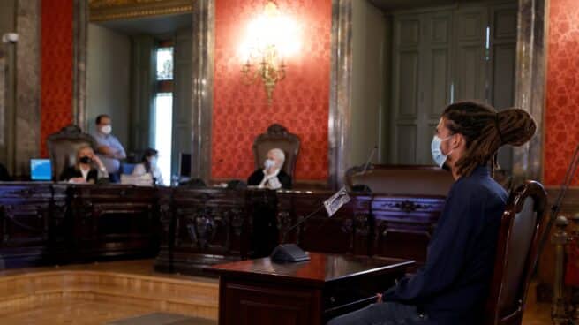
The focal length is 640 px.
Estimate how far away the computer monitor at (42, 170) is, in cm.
848.4
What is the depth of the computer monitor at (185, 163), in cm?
828.1
